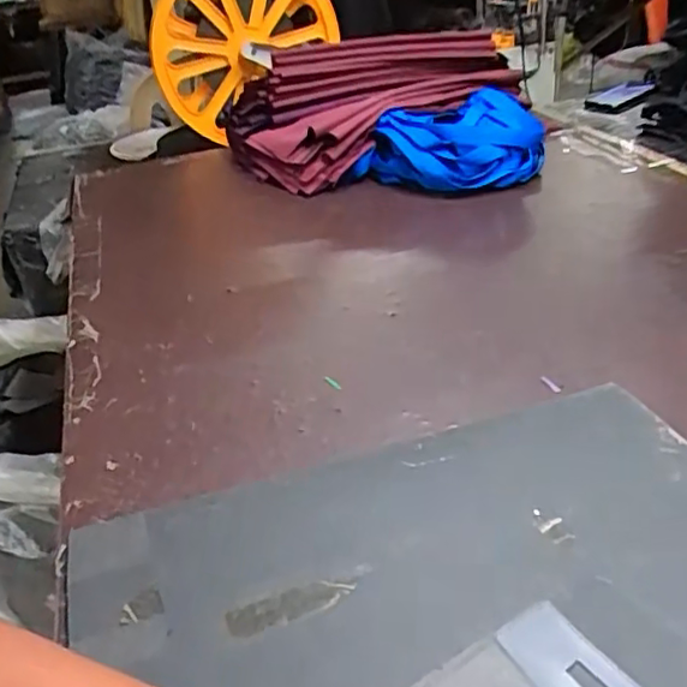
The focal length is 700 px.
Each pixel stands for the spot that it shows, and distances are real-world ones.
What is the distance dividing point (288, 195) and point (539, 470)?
0.767 metres

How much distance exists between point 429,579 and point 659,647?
142mm

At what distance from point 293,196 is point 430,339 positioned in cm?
53.9

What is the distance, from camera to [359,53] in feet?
3.950

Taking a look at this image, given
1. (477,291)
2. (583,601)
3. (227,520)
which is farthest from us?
(477,291)

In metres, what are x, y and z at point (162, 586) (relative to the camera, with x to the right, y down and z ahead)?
(-0.124, 0.166, 0.476)

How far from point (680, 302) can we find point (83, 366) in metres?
0.655

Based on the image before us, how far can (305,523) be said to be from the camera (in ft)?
1.703

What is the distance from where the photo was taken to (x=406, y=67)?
49.40 inches

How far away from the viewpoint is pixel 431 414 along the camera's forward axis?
2.025 ft

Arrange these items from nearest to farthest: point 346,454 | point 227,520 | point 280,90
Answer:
point 227,520, point 346,454, point 280,90

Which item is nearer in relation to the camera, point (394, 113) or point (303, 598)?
point (303, 598)

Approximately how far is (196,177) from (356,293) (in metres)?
0.677

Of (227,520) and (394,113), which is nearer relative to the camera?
(227,520)

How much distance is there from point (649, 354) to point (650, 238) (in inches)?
10.89

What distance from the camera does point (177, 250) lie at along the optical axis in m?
1.089

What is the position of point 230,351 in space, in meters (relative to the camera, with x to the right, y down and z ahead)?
(-0.123, 0.008, 0.757)

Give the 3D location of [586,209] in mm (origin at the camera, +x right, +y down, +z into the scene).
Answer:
(344, -189, 983)

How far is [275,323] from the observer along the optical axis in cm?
80.1

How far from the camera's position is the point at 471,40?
1.277 metres

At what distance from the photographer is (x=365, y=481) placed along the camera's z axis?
1.820 feet

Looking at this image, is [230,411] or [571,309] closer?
[230,411]

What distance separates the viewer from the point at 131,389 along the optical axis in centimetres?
70.3
